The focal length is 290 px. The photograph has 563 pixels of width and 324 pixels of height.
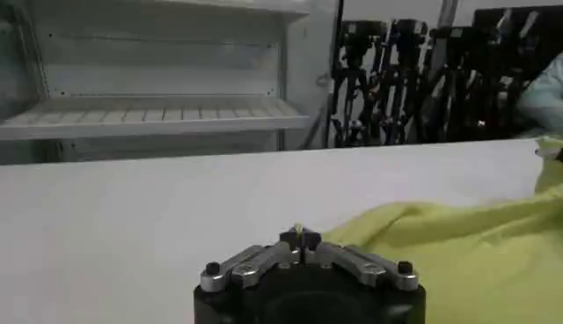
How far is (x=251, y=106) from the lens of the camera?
1.111m

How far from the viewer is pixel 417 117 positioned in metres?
1.425

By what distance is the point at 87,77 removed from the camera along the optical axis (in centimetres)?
107.3

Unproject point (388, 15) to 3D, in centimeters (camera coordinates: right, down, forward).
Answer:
(57.4, -81.2, 156.1)

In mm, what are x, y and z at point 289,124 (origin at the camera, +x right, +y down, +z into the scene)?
(25, -139, 986)

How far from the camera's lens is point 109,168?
0.427 metres

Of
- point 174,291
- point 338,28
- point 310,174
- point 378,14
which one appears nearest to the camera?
point 174,291

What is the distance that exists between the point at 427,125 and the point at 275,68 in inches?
32.75

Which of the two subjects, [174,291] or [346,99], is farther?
[346,99]

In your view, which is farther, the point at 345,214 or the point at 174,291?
the point at 345,214

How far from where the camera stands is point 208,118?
94.2 centimetres

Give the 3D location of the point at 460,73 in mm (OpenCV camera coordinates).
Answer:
(819, -423, 1324)

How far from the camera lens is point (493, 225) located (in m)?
0.292

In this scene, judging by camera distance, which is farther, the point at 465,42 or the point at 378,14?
the point at 378,14

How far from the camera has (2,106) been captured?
84.3 cm

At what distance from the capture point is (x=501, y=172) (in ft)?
1.644

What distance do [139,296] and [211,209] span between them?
134mm

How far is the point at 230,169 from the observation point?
452 mm

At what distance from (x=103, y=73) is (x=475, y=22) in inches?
80.36

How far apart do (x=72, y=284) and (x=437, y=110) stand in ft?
5.053

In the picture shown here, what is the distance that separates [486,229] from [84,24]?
1287 mm

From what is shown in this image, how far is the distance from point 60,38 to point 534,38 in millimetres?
1907

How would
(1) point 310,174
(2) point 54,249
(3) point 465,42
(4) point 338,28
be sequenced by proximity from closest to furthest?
(2) point 54,249
(1) point 310,174
(4) point 338,28
(3) point 465,42
